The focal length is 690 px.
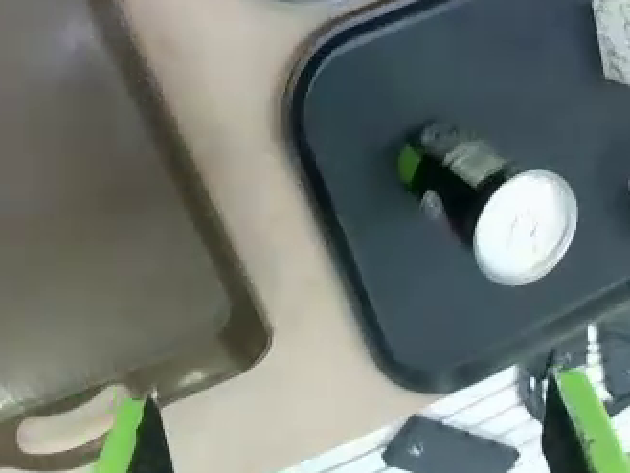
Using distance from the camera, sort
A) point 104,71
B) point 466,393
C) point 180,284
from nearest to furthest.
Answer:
point 104,71
point 180,284
point 466,393

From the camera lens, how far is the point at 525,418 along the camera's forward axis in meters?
0.719

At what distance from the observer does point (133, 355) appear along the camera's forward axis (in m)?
0.416

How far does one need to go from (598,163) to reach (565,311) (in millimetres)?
111

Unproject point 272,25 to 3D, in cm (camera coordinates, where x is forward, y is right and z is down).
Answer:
(36.1, -2.2, -11.3)

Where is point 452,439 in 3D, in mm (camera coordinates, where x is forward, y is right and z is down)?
(699, 144, 213)

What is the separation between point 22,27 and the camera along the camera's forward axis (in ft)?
1.080

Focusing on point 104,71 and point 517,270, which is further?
point 104,71

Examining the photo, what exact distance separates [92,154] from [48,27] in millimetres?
73

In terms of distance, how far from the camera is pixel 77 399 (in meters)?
0.419

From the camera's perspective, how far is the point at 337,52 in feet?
1.221

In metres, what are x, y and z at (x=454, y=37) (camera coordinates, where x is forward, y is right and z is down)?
(0.384, 0.081, -0.114)

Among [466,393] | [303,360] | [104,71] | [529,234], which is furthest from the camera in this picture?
[466,393]

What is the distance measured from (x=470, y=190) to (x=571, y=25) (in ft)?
0.532

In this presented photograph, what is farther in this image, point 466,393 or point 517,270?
point 466,393

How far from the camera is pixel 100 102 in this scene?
0.354 metres

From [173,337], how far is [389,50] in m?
0.214

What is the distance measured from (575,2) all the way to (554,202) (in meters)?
0.162

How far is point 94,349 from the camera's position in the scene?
409 mm

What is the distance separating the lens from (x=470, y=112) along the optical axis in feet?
1.327

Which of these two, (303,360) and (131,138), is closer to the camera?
(131,138)

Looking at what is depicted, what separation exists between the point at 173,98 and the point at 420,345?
230 millimetres

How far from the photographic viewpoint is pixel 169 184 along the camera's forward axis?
38.1cm
